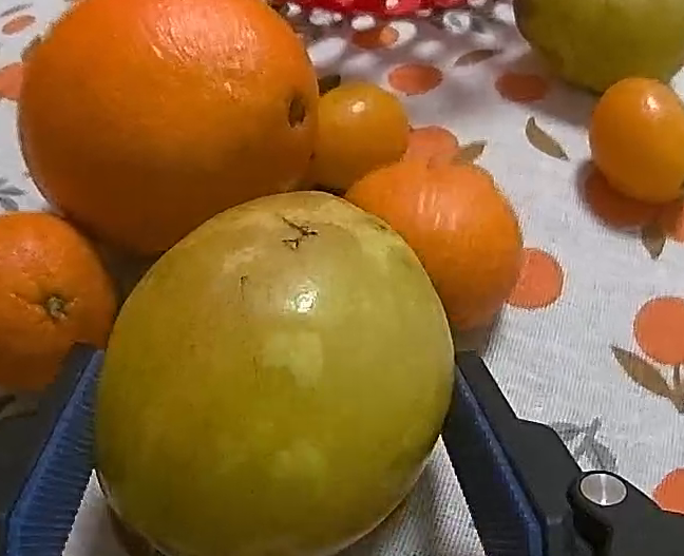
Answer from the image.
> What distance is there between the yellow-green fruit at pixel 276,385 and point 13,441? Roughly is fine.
4 cm
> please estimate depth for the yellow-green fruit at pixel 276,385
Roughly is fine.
9 cm
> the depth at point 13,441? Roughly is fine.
9 cm
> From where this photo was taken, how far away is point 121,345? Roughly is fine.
10 cm
